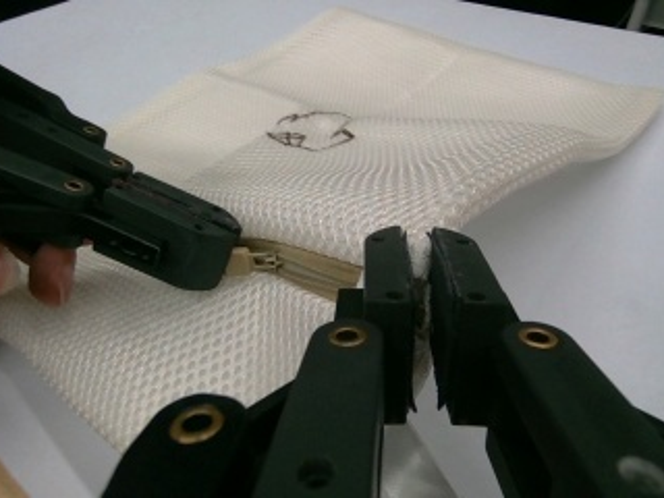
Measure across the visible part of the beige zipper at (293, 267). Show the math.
Physical span ≈ 1.3 cm
Edges: (290, 284), (299, 247)
Span in the image = √((299 − 290)² + (284 − 247)²) = 38 px
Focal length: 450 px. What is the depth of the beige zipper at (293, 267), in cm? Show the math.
Distance from the camera = focal length × physical span / span in the image = 450 × 1.3 / 38 = 15.4 cm
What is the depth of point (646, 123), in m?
0.29
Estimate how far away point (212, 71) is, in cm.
35.4
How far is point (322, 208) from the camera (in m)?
0.14
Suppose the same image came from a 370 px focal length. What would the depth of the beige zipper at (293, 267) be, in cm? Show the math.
Distance from the camera = focal length × physical span / span in the image = 370 × 1.3 / 38 = 12.7 cm
